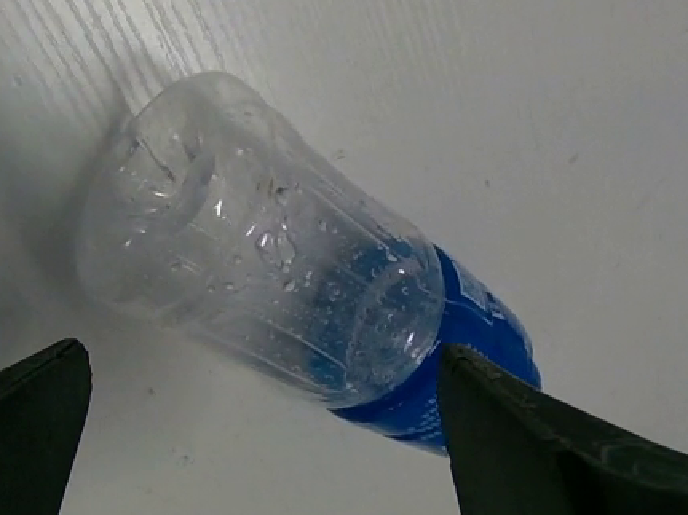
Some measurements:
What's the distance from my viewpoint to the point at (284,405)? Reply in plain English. Somewhere near 9.5 inches.
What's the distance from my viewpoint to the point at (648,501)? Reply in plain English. Somewhere near 2.6 inches.
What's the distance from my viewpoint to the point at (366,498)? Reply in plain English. Somewhere near 11.4 inches.
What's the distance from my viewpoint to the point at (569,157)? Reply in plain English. Somewhere near 11.3 inches.
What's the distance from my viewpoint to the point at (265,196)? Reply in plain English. Somewhere near 8.2 inches.
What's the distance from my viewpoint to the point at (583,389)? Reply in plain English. Somewhere near 14.3 inches.
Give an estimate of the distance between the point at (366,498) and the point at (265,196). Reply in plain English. ~6.3 inches
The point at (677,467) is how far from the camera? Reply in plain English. The point at (677,467) sits about 3.1 inches away.
